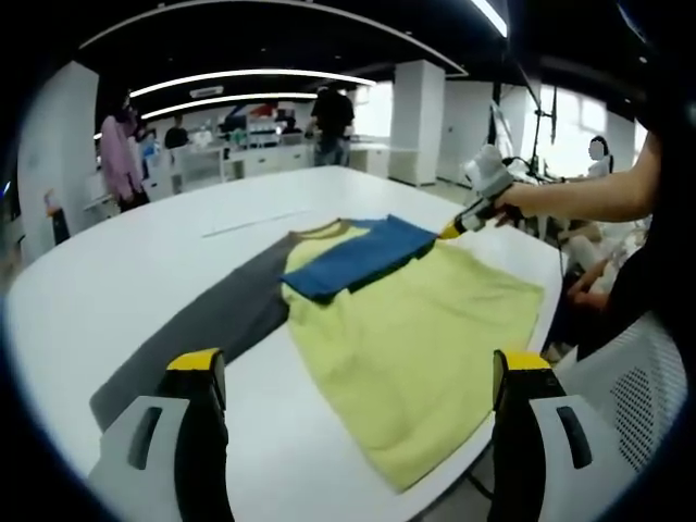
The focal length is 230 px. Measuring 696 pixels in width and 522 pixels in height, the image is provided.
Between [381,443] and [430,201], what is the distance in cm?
69.6

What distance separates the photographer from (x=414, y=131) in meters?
3.947

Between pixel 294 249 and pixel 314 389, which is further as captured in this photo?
pixel 294 249

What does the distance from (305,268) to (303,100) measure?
6695 millimetres

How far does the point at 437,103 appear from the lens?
3.787m

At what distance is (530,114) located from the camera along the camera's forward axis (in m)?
2.905

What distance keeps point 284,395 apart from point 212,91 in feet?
22.904

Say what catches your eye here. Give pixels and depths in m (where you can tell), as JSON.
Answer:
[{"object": "thin strip", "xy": [256, 223], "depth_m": 0.506}, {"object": "white table", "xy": [131, 261]}, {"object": "dark grey template", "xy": [218, 315], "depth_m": 0.249}, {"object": "yellow shirt", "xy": [424, 326], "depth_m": 0.260}]

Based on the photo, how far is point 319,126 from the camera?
2.180 metres

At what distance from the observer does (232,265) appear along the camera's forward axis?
0.351 metres

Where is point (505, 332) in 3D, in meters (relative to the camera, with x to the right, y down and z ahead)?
(0.192, 0.100, 0.245)

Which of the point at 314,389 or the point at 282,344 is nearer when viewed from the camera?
the point at 314,389

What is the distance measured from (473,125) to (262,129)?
505.7 cm

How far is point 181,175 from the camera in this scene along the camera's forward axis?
163.5 cm

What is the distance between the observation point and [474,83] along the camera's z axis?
137.62 inches

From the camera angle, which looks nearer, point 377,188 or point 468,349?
point 468,349

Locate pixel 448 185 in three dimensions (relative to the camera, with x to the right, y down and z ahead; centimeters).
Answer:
(199.7, -154.3, 466.3)

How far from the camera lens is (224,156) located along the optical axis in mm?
1831
